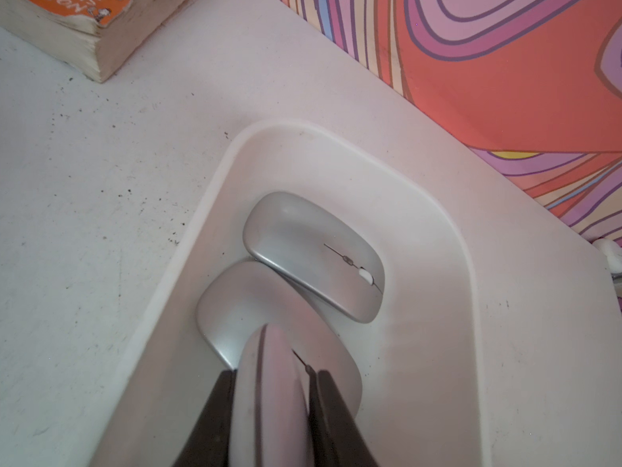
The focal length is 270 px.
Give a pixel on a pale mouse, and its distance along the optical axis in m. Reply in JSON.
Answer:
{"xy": [270, 435], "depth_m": 0.058}

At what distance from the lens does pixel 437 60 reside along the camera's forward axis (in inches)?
13.91

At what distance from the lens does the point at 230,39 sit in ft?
0.830

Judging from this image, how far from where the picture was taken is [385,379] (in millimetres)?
191

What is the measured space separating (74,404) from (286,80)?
28.1 centimetres

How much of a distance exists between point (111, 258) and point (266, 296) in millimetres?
92

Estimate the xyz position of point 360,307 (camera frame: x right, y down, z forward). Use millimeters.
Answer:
(34, 49, 193)

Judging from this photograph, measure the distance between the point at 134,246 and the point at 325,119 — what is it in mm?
207

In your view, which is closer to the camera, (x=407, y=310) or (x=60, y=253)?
(x=60, y=253)

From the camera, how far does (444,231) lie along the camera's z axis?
200 millimetres

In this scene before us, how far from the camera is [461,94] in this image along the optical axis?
373mm

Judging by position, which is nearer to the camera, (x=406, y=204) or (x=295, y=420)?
(x=295, y=420)

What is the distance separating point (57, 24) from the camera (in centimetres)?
14.6

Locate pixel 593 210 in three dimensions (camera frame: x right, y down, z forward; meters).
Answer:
(0.407, -0.031, 0.441)

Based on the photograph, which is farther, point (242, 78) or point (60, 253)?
point (242, 78)

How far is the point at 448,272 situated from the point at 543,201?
1.219 feet

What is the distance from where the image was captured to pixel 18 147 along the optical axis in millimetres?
138

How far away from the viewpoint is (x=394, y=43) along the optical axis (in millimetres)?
352
